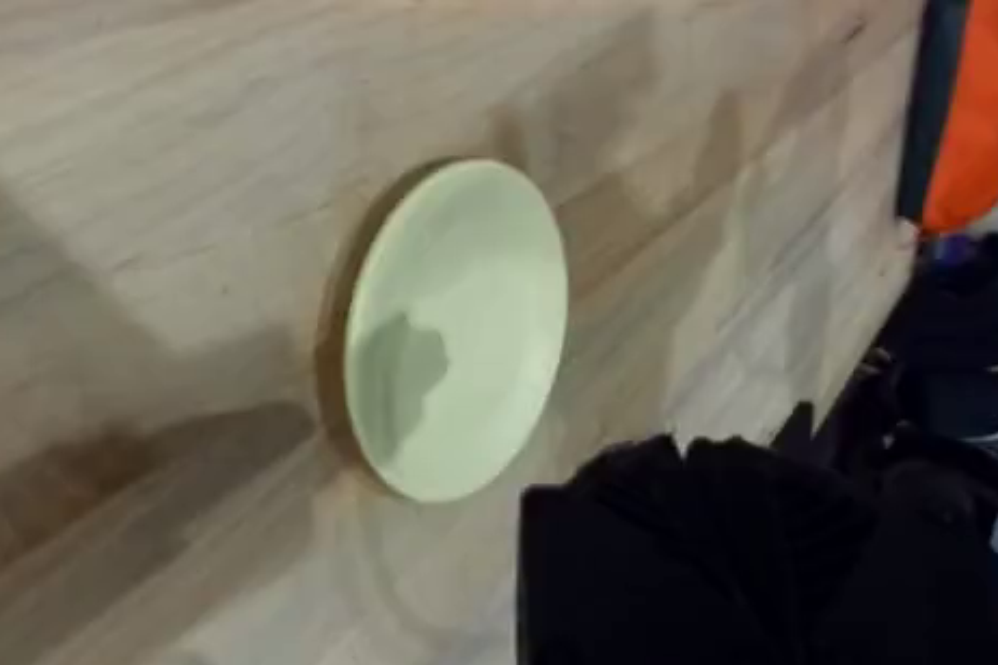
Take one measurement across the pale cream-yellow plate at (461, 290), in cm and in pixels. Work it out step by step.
True span ≈ 11.5 cm
Edges: (424, 499), (487, 161)
Span in the image = √((487 − 424)² + (499 − 161)²) = 344 px
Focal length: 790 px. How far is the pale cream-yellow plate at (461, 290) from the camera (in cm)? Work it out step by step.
Depth = focal length × true span / span in the image = 790 × 11.5 / 344 = 26.4 cm
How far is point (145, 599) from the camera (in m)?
0.196
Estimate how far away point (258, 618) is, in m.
0.227
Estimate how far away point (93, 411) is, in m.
0.175
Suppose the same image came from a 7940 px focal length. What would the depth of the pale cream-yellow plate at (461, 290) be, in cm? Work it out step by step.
Depth = focal length × true span / span in the image = 7940 × 11.5 / 344 = 265.4 cm
